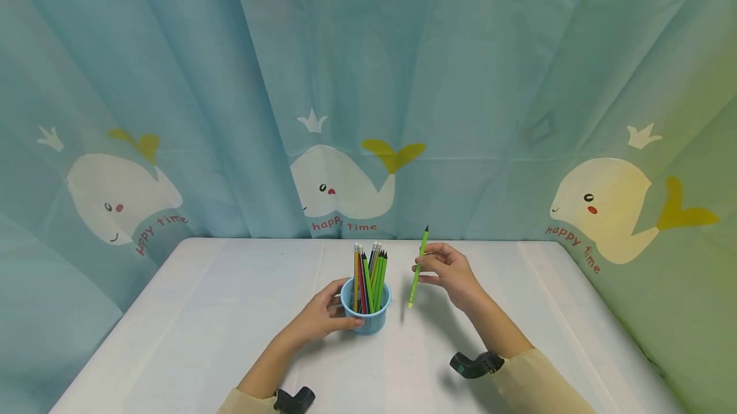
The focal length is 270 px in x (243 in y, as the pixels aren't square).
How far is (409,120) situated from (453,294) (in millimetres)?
328

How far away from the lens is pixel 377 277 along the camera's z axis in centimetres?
50.0

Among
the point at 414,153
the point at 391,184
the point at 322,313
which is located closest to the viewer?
the point at 322,313

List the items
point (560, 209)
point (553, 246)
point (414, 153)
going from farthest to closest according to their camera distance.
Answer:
point (553, 246), point (560, 209), point (414, 153)

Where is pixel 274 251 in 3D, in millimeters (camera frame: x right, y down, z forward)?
(-233, 125, 670)

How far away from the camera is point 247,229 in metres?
0.69

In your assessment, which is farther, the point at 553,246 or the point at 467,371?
the point at 553,246

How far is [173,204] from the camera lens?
0.64 metres

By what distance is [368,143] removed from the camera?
1.645 feet

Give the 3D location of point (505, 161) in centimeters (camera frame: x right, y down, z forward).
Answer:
(25.6, -9.3, 51.0)

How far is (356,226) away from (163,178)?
0.44 meters

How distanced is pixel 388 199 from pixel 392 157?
125mm

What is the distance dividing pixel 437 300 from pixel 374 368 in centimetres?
19.3

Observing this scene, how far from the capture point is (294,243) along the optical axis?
0.69 metres

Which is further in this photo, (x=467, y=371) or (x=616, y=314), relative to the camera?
(x=616, y=314)

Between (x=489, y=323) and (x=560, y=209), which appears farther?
(x=560, y=209)

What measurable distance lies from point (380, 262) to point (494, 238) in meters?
0.38

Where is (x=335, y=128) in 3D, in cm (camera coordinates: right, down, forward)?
(-6.2, -15.7, 49.7)

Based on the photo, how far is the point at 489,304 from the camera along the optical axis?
1.338 ft

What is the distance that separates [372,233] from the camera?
0.69m

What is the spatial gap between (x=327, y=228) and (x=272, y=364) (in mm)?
361

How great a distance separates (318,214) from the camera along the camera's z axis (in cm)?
65.0

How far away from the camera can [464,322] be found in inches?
21.00
